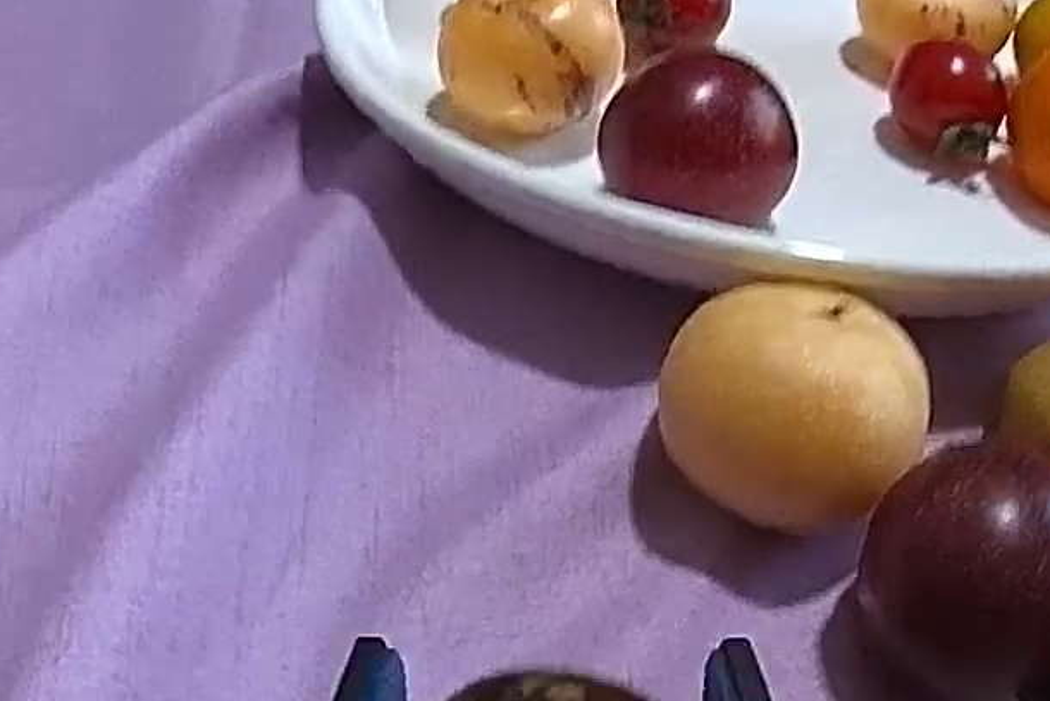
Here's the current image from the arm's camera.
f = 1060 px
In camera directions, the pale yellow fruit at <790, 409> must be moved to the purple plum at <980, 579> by 2 centimetres to the right, 2 centimetres down and 2 centimetres back.
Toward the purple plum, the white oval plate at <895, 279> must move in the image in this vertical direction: down.
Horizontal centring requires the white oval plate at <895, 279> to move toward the left.
